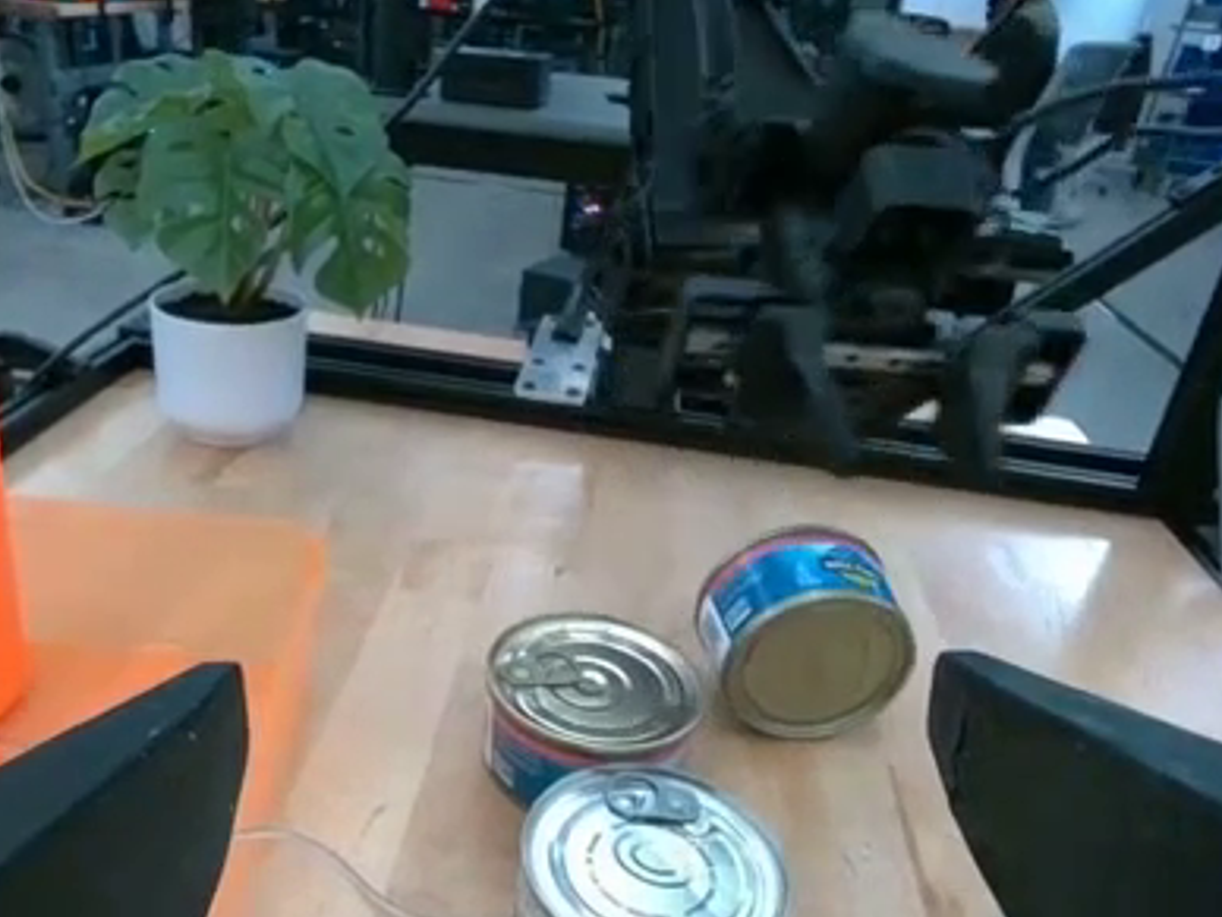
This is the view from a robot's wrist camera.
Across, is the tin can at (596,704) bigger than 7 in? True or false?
false
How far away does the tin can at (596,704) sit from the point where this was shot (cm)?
The camera is 38.0 cm from the tin can at (596,704).
